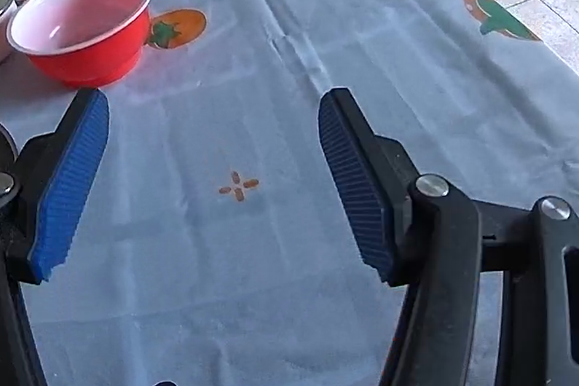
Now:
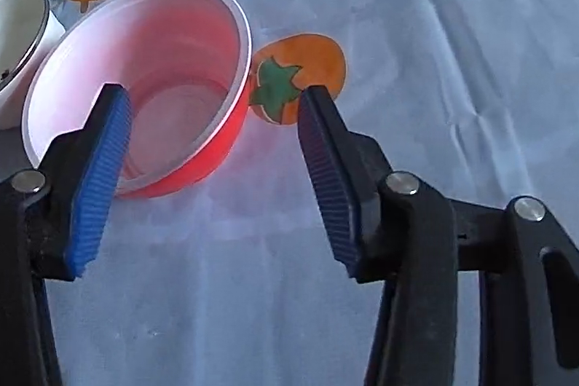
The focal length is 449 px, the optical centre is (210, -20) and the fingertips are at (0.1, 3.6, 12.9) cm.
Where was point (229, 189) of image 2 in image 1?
[136, 81]
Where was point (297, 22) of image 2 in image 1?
[176, 4]
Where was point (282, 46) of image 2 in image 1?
[166, 15]
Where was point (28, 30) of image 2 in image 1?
out of view
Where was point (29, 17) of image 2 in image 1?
out of view
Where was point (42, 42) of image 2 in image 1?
[9, 10]
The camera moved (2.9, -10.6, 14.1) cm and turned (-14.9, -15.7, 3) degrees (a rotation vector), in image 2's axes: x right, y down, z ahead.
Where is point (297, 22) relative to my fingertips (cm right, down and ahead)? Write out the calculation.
Match in image 1: (176, 4)
Lens distortion: small
Without the rotation = (176, 4) rotated by (14.9, 15.7, -3) degrees = (300, -117)
Shift in y = -117 - 22 = -139 px
Pixels from centre = -117 - (-20) = -97 px
Depth = (focal length · move down - pixels from centre · move ahead) / shift = (449 · (-10.6) - (-97) · 14.1) / (-139) = (-4759.4 - (-1367.7)) / (-139) = -3391.7 / (-139) = 24.4 cm
Right of the camera = (x - centre x) · depth / focal length = (297 - 210) · 24.4 / 449 = 4.7 cm
Down from the camera = (y - centre y) · depth / focal length = (22 - (-20)) · 24.4 / 449 = 2.3 cm
Offset = (right, down, depth) - fingertips = (4.7, 2.3, 24.4) - (0.1, 3.6, 12.9) = (4.6, -1.3, 11.5) cm
Between the fingers? no
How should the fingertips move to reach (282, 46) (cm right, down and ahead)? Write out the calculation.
Match in image 1: (166, 15)
Lens distortion: small
Without the rotation = (166, 15) rotated by (14.9, 15.7, -3) degrees = (290, -105)
Shift in y = -105 - 46 = -151 px
Pixels from centre = -105 - (-20) = -85 px
Depth = (focal length · move down - pixels from centre · move ahead) / shift = (449 · (-10.6) - (-85) · 14.1) / (-151) = (-4759.4 - (-1198.5)) / (-151) = -3560.9 / (-151) = 23.6 cm
Right of the camera = (x - centre x) · depth / focal length = (282 - 210) · 23.6 / 449 = 3.8 cm
Down from the camera = (y - centre y) · depth / focal length = (46 - (-20)) · 23.6 / 449 = 3.5 cm
Offset = (right, down, depth) - fingertips = (3.8, 3.5, 23.6) - (0.1, 3.6, 12.9) = (3.7, -0.1, 10.7) cm
Between the fingers? no
